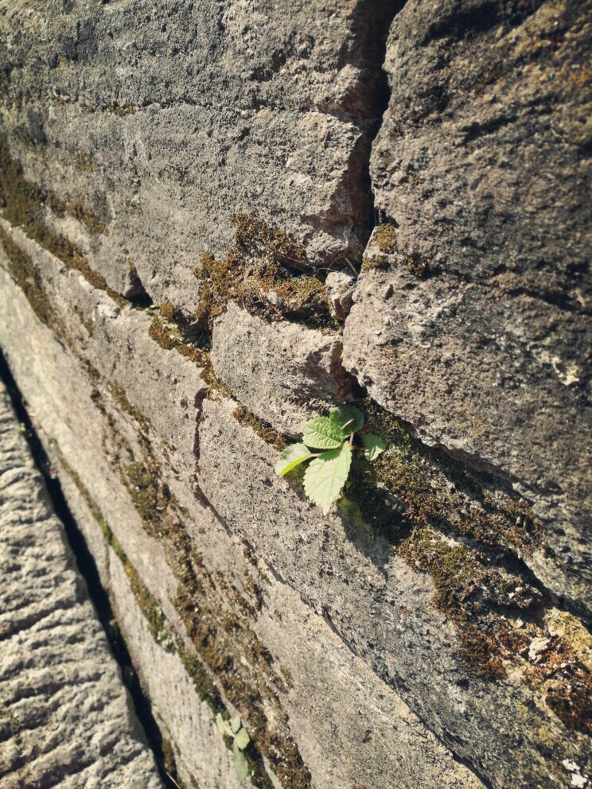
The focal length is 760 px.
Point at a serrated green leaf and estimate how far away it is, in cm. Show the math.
Pixel: (327, 476)
Opposite edges: (314, 503), (345, 443)
Size in the image = sqrt((345 - 314)^2 + (503 - 443)^2) = 68 px
True size ≈ 3.9 cm
Distance from the camera = focal length * true size / size in the image = 760 * 3.9 / 68 = 43.6 cm
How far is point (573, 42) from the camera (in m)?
0.314
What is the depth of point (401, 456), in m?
0.439
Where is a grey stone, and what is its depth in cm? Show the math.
Pixel: (278, 367)
Opposite edges: (213, 334), (348, 399)
Size in the image = sqrt((348 - 213)^2 + (399 - 334)^2) = 150 px
True size ≈ 9.7 cm
Distance from the camera = focal length * true size / size in the image = 760 * 9.7 / 150 = 49.1 cm
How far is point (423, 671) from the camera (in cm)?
44.6
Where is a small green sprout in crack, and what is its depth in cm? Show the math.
Pixel: (333, 456)
Opposite edges: (304, 490), (363, 414)
Size in the image = sqrt((363 - 304)^2 + (490 - 414)^2) = 96 px
True size ≈ 5.7 cm
Distance from the camera = focal length * true size / size in the image = 760 * 5.7 / 96 = 45.1 cm
